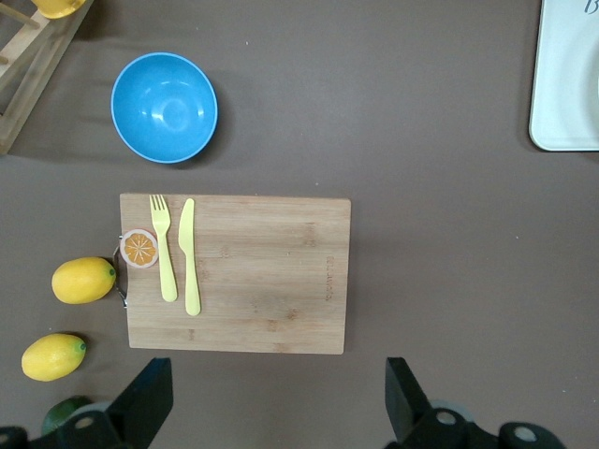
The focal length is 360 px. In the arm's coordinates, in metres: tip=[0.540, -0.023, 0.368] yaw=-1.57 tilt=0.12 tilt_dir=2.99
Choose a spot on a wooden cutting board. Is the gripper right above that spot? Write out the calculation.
Wooden cutting board: at (271, 271)
Going straight down, the gripper lands at: (299, 220)
Error right in the picture ≈ -0.043 m
Error up in the picture ≈ -0.077 m
Picture right, in the arm's axes = (cos(yaw), sin(yaw)) = (cos(-1.57), sin(-1.57)) = (0.001, -1.000)
Picture up, in the arm's axes = (-sin(yaw), cos(yaw)) = (1.000, 0.001)
Move = error right * picture right + error up * picture up = -0.043 * (0.001, -1.000) + (-0.077) * (1.000, 0.001) = (-0.077, 0.043) m
Target = tip + move = (0.540, -0.023) + (-0.077, 0.043) = (0.463, 0.020) m
Length of the move = sqrt((-0.077)^2 + 0.043^2) = 0.088 m
Lined up (within 0.02 m)? 0.088 >= 0.02, so no
